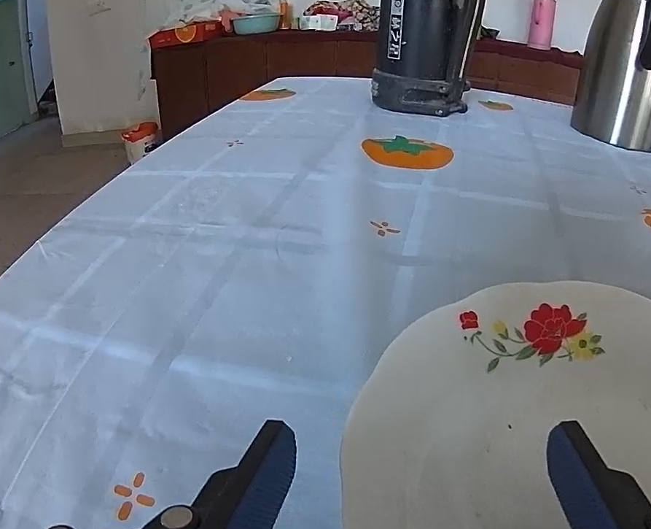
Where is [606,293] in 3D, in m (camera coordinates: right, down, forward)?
(0.117, 0.010, 0.162)

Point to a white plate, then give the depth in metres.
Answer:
[509, 465], 0.137 metres

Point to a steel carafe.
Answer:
[630,56]

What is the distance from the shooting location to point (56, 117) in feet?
13.922

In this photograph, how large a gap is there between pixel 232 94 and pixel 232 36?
13.68 inches

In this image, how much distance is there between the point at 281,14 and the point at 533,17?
1.415m

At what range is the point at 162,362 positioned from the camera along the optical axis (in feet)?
0.665

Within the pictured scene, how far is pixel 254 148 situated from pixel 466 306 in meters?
0.334

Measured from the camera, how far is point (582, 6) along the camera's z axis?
1.861 metres

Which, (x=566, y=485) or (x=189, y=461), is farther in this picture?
(x=189, y=461)

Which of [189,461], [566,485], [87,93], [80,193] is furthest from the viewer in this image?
[87,93]

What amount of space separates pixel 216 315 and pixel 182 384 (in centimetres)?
4.7

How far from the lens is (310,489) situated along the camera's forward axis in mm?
145

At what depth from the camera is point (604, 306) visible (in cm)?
15.9

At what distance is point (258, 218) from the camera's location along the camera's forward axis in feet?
1.029

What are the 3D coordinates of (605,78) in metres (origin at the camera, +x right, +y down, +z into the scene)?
(0.338, -0.250, 0.454)

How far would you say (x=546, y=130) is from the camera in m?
0.499

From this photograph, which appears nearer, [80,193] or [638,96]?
[638,96]

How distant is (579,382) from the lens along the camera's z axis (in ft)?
0.490
